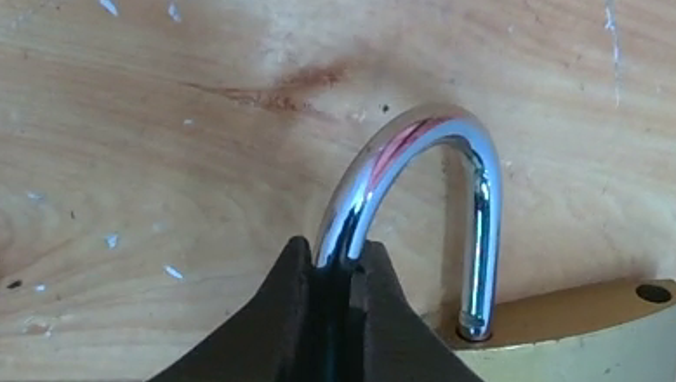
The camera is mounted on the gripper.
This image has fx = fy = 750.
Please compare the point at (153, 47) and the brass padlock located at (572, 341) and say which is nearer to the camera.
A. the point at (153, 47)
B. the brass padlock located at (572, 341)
A.
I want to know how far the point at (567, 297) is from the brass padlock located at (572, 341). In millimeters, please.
13 mm.
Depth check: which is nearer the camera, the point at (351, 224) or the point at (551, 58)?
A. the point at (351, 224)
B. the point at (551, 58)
A.
